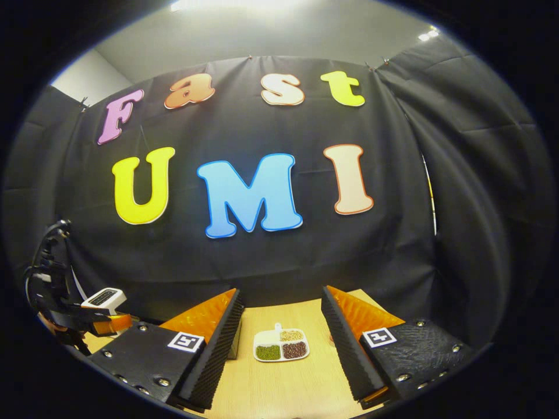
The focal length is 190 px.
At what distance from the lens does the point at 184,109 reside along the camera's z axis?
1.856 feet

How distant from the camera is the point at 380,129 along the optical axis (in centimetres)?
65.7

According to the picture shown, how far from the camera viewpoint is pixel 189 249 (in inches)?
23.60

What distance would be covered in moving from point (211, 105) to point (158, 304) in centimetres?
97.2

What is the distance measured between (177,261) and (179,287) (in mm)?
133

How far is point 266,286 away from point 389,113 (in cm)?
101.1

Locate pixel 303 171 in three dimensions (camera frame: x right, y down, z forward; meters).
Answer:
(0.082, -0.149, 0.633)

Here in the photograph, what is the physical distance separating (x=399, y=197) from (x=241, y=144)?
671mm

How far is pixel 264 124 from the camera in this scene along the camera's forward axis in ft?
2.004

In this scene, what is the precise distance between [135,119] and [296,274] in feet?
3.320

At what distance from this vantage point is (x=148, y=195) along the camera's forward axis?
0.562 metres

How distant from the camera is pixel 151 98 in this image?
1.780 ft

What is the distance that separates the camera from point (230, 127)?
0.596m

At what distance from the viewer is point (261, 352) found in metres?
0.367

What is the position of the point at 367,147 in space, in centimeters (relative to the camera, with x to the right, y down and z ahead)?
(35.7, -28.6, 65.5)

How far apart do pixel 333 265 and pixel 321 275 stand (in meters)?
0.064

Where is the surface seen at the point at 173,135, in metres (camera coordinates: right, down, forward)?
(-0.397, -0.320, 0.565)

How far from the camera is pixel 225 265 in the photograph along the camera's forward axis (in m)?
0.618
